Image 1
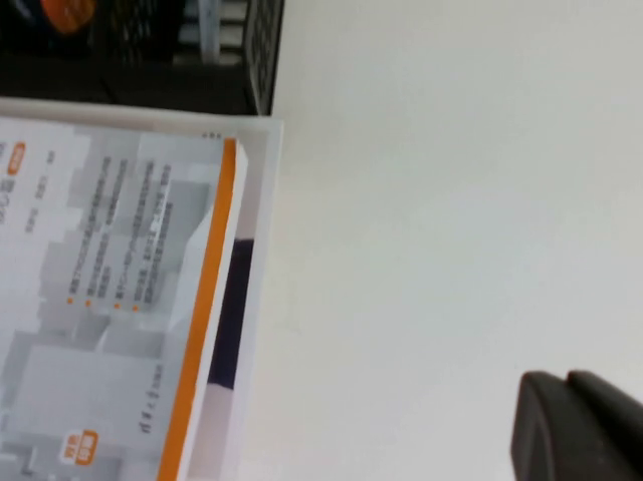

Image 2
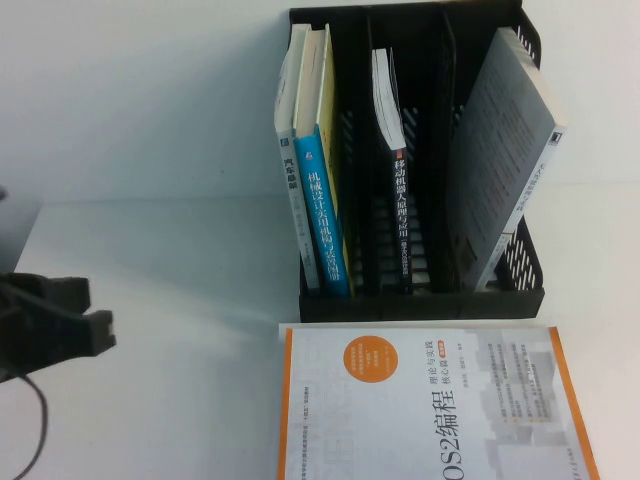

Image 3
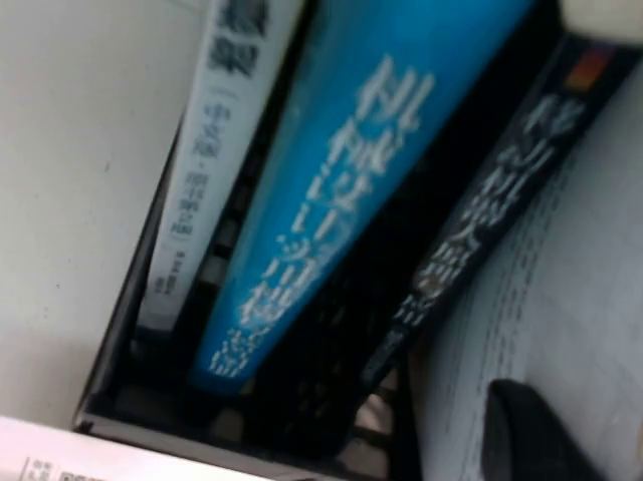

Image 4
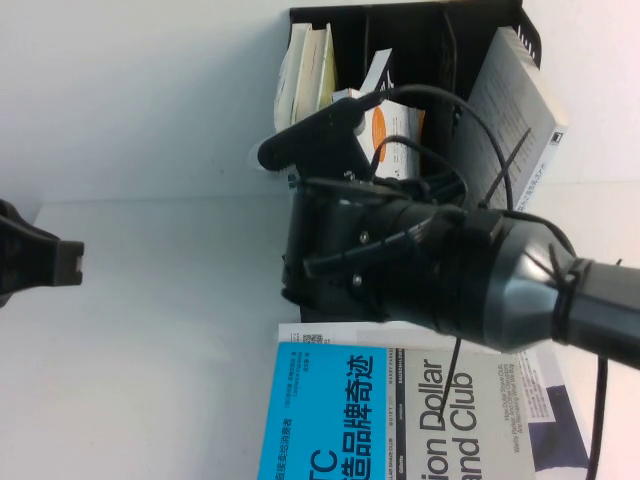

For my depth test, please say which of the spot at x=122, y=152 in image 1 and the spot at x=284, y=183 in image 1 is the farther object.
The spot at x=284, y=183 in image 1.
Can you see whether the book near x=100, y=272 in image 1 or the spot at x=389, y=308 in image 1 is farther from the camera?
The spot at x=389, y=308 in image 1.
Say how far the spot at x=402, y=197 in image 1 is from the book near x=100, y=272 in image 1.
19.8 centimeters.
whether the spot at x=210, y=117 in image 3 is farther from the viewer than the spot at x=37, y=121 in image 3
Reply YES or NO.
NO.
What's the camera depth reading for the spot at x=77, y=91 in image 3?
32.9 centimeters.
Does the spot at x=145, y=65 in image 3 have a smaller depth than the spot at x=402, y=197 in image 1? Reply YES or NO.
YES.
